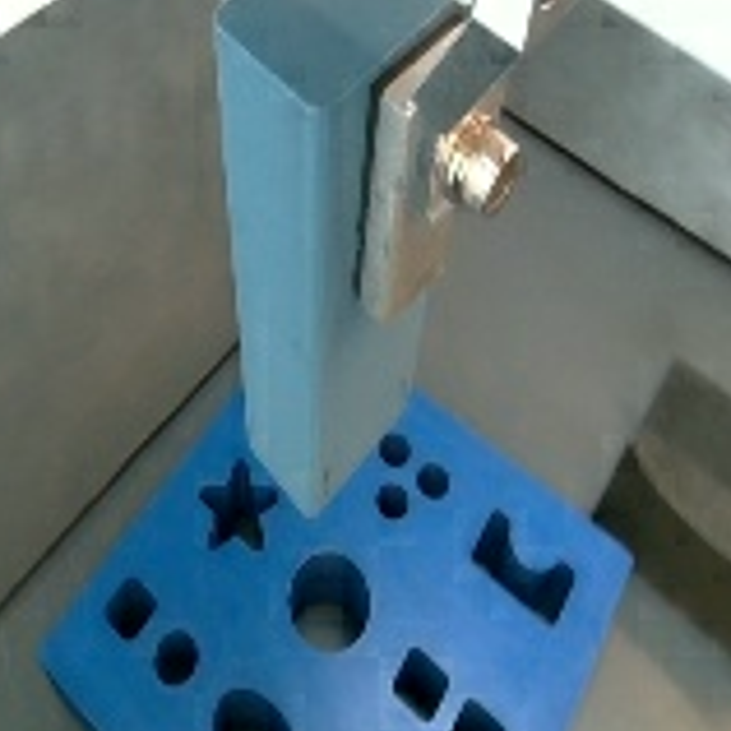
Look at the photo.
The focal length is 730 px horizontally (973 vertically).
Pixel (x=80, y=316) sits 43.2 cm from the camera.
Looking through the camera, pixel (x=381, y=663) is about 36.9 cm away.
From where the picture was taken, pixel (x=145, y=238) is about 46.1 cm away.
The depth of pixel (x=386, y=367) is 18.3 cm.
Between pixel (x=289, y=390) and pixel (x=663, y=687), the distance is 34.6 cm.
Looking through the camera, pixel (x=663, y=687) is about 42.9 cm away.
